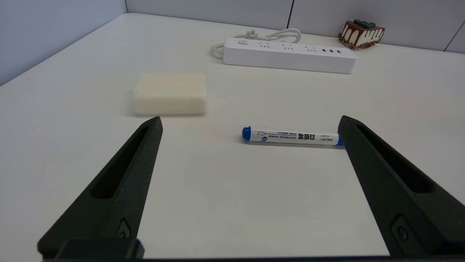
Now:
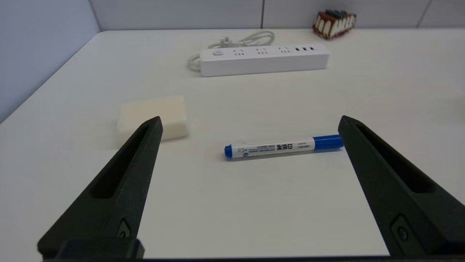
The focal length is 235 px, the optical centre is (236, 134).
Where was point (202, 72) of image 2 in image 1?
[224, 59]
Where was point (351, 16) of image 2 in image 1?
[380, 29]
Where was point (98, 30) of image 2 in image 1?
[125, 11]
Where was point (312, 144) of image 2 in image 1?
[335, 138]
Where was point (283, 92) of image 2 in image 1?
[306, 89]
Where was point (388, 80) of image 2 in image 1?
[414, 92]
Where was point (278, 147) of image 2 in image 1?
[299, 136]
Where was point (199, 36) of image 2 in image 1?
[224, 29]
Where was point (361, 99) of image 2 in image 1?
[386, 106]
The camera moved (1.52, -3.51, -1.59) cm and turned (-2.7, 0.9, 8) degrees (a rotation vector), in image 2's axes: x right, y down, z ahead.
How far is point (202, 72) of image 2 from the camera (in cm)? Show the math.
Same point in image 1: (224, 59)
Lens distortion: small
Without the rotation = (224, 59) rotated by (2.7, -0.9, -8) degrees = (209, 49)
Disparity in y = 49 - 72 = -23 px
Pixels from centre = 49 - 134 = -85 px
Depth = (focal length * move down - pixels from centre * move ahead) / disparity = (235 * (-3.51) - (-85) * (-1.59)) / (-23) = (-824.85 - 135.15) / (-23) = -960 / (-23) = 41.7 cm
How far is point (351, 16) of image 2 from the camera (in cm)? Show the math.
Same point in image 1: (380, 29)
Lens distortion: small
Without the rotation = (380, 29) rotated by (2.7, -0.9, -8) degrees = (361, -3)
Disparity in y = -3 - 16 = -19 px
Pixels from centre = -3 - 134 = -137 px
Depth = (focal length * move down - pixels from centre * move ahead) / disparity = (235 * (-3.51) - (-137) * (-1.59)) / (-19) = (-824.85 - 217.83) / (-19) = -1042.68 / (-19) = 54.9 cm
